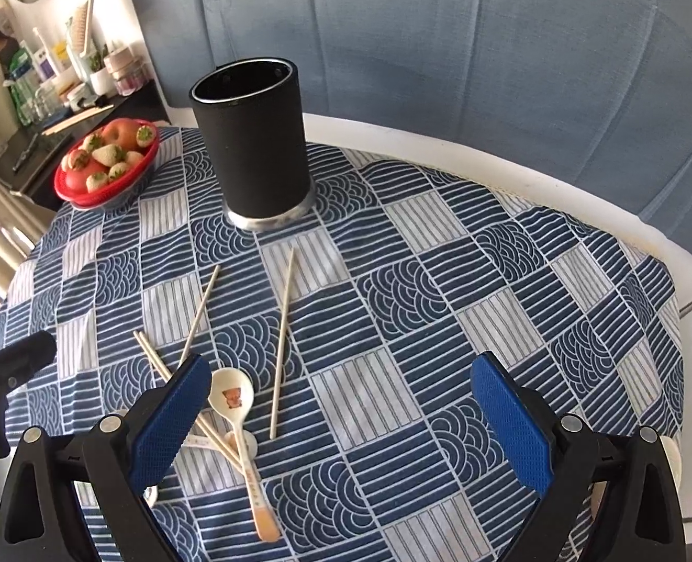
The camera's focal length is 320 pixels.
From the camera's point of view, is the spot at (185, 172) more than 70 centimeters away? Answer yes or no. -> no
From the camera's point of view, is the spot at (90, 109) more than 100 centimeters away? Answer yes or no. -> no
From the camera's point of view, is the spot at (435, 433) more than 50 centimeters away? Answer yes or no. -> no
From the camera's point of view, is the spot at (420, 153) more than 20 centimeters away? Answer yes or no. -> yes
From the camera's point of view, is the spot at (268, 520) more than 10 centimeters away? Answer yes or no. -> yes
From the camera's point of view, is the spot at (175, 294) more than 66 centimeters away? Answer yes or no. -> no
